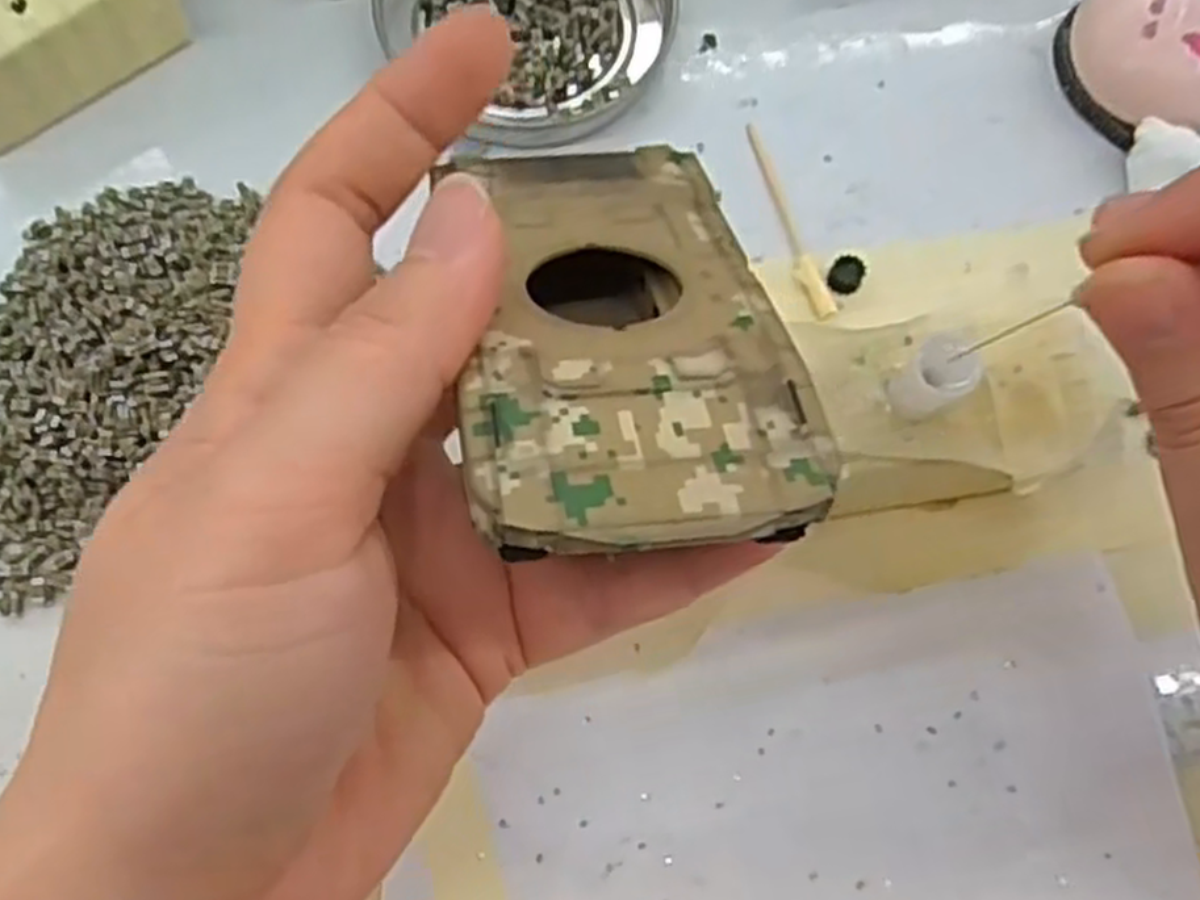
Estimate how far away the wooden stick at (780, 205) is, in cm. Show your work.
Edge pixels: (745, 127), (832, 317)
Physical size ≈ 5.4 cm
Size in pixels = sqrt((832 - 745)^2 + (317 - 127)^2) = 209 px
Focal length ≈ 1020 px
Depth = focal length * physical size / size in pixels = 1020 * 5.4 / 209 = 26.4 cm
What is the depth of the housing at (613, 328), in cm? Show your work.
Edge pixels: (637, 148), (637, 552)
Physical size ≈ 6.3 cm
Size in pixels = 552 - 148 = 404 px
Depth = focal length * physical size / size in pixels = 1020 * 6.3 / 404 = 15.9 cm
